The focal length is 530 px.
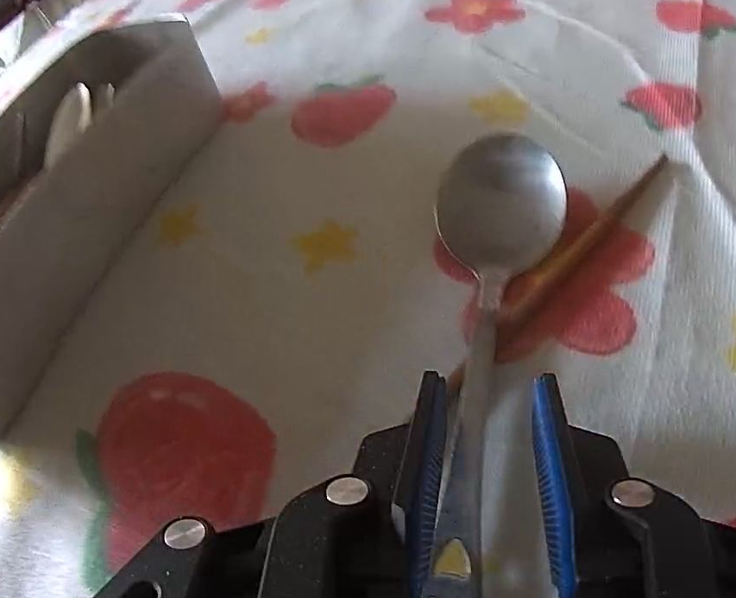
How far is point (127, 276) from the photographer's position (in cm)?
20.8

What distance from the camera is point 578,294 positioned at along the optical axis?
0.15m

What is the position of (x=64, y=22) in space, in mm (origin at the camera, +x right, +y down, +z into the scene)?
(-403, -323, 521)

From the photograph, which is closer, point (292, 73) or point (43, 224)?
point (43, 224)

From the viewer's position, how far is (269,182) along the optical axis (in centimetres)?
21.5

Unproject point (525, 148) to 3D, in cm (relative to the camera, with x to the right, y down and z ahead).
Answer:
(5.0, -4.9, 16.1)

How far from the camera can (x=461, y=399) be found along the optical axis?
13.7 centimetres

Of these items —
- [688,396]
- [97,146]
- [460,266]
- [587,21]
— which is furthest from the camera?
[587,21]

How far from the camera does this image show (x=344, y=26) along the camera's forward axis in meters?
0.28

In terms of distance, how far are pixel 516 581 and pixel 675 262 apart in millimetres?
107

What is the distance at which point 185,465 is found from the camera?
15.4 centimetres

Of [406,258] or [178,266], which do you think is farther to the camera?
[178,266]

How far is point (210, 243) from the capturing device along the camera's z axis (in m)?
0.20

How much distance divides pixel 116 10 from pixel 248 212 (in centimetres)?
42.9

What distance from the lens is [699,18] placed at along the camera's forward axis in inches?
8.57

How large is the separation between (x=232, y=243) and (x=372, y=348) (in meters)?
0.08

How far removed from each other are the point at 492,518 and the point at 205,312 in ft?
0.39

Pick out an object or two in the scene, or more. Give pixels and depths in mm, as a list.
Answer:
- brown chopstick (596, 232): 159 mm
- metal spoon (501, 202): 161 mm
- tray (61, 232): 186 mm
